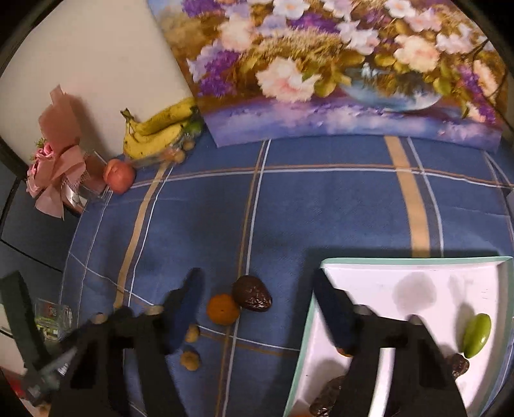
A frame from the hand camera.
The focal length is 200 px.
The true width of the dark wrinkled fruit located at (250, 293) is 4.4 centimeters.
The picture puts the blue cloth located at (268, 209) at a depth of 24.7 centimeters.
